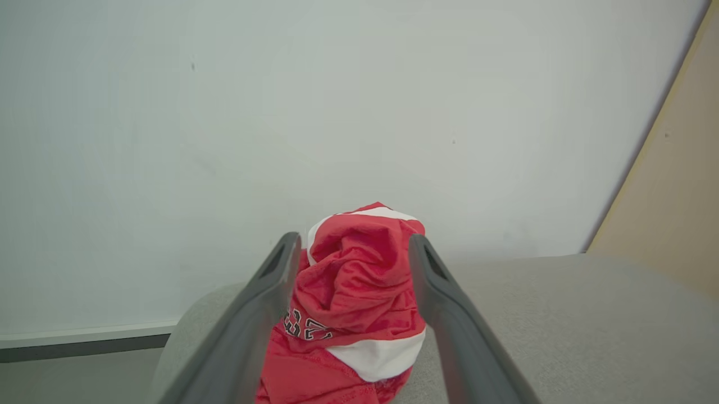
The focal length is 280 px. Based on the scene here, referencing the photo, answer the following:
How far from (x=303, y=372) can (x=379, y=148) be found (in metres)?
0.471

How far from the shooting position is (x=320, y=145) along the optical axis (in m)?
0.538

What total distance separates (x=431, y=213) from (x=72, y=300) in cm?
79.6

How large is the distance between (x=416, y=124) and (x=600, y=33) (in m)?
0.555

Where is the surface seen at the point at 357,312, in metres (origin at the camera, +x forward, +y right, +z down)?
(0.198, -0.001, 0.065)

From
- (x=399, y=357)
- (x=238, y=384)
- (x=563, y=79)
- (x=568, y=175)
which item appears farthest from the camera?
(x=568, y=175)

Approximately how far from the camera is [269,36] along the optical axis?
0.434 m

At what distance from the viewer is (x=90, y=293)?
1.668 ft

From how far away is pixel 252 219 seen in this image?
0.557 meters

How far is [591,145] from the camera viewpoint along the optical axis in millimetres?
806

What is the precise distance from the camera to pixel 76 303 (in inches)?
19.96

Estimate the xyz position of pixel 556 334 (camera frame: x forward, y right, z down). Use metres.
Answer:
(0.332, 0.247, 0.139)

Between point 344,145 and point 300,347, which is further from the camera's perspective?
point 344,145

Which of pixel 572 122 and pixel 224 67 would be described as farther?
pixel 572 122

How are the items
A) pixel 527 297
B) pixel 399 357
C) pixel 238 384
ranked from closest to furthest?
pixel 238 384
pixel 399 357
pixel 527 297

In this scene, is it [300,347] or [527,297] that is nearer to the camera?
[300,347]

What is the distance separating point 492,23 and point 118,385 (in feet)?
3.451

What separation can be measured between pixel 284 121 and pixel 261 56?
4.22 inches

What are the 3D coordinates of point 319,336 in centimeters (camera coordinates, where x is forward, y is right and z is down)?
(21.7, -3.1, 9.1)

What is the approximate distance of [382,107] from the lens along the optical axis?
54.6 centimetres

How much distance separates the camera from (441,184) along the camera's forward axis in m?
0.681

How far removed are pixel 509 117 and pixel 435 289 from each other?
0.729 metres

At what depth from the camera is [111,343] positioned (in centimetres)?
56.1
